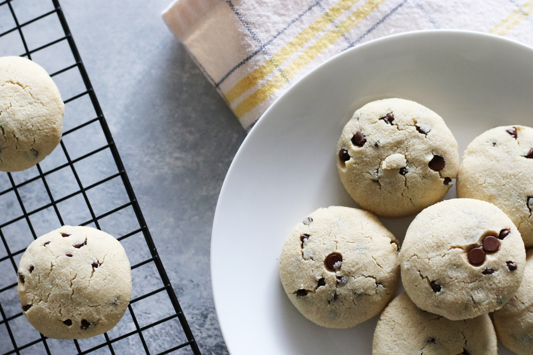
The depth of the surface at column 411, row 245 is 26.3 cm.
Straight-line distance, the chocolate chip cookie @ column 340, row 266 to the surface at column 479, row 214: 6.8 cm.
The chocolate chip cookie @ column 340, row 266 lies at roughly 27.4 cm from the camera.
The camera sees the surface at column 507, row 8 at a depth of 31.5 cm.
The camera depth at the surface at column 479, row 214 is 25.7 cm.
A string stretched from the surface at column 146, row 58 to the surface at column 411, row 245 would measure 19.7 cm.
The z-distance from the camera to the surface at column 146, row 58 is 35.2 cm.
